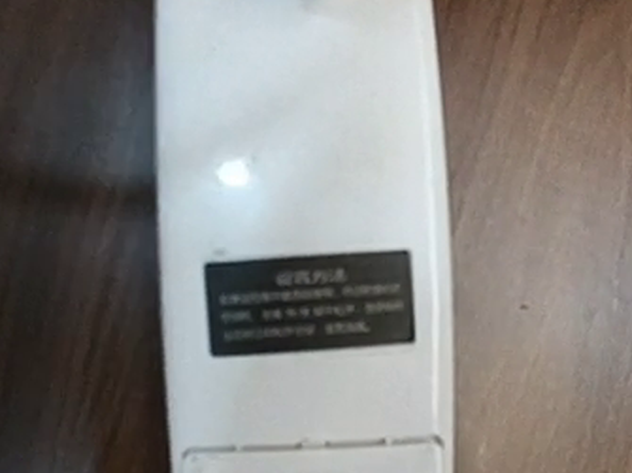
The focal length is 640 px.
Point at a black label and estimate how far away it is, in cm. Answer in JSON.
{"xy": [321, 300], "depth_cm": 11.2}
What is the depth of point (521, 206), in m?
0.130
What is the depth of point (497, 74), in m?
0.129
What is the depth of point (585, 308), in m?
0.131
